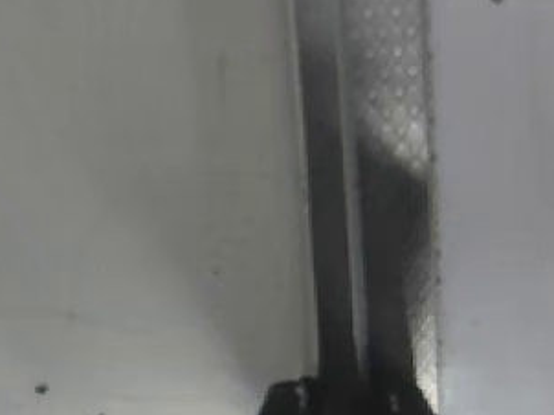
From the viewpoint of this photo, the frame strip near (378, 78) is 103 mm away.
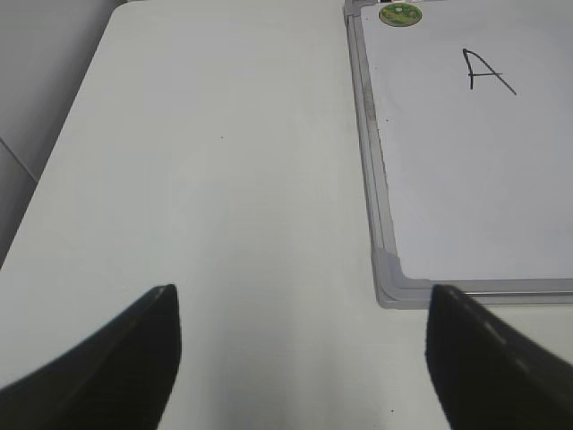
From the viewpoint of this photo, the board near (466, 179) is 423 mm away.
